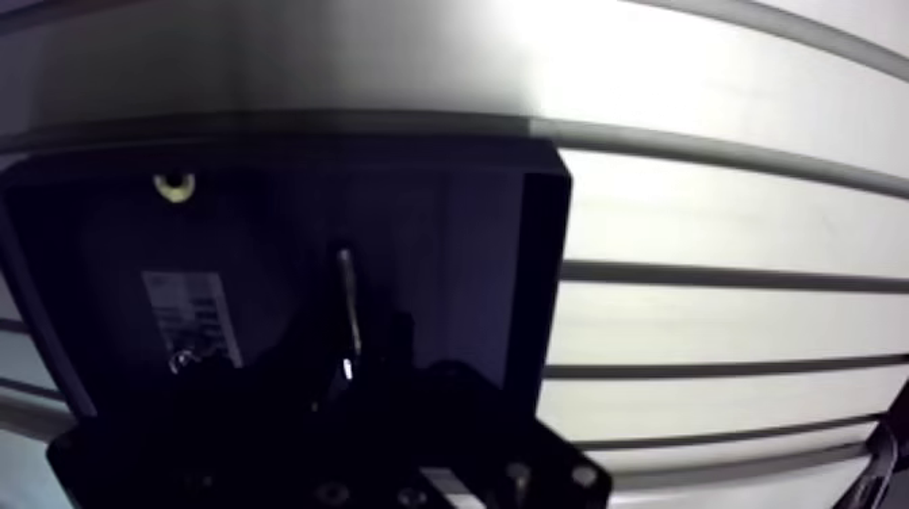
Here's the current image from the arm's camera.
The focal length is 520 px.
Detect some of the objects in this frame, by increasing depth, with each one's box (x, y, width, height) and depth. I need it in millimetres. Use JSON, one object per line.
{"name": "metal rod", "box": [0, 110, 909, 89], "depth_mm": 157}
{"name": "metal rod", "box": [560, 260, 349, 34], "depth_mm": 187}
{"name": "metal rod", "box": [0, 393, 74, 50], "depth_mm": 241}

